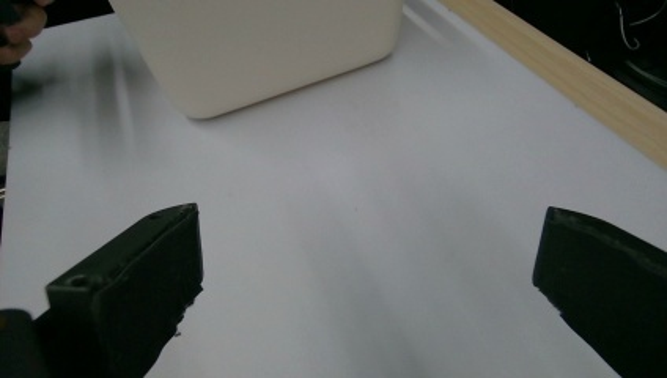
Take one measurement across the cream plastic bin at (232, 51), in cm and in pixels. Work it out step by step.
Actual size: about 21.9 cm
Edges: (145, 59), (379, 59)
Apparent size = 379 - 145 = 234 px
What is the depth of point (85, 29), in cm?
43.3
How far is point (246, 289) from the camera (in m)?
0.235
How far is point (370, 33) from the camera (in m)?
0.328
